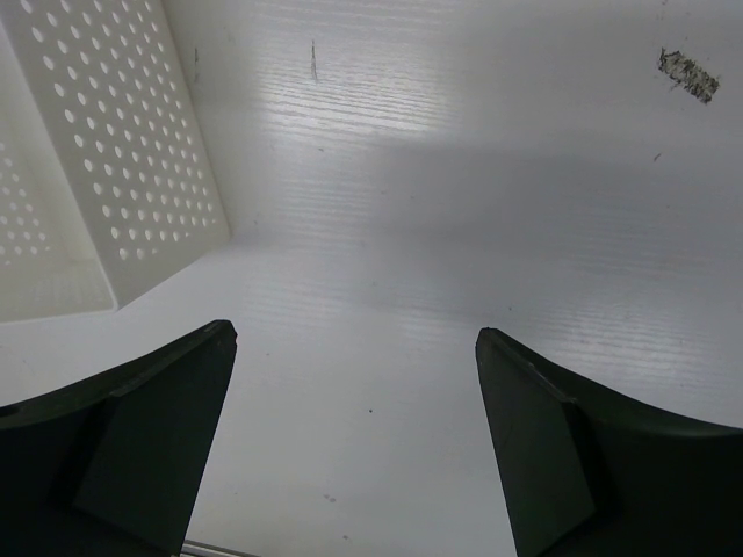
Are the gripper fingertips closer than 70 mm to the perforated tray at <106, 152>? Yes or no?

no

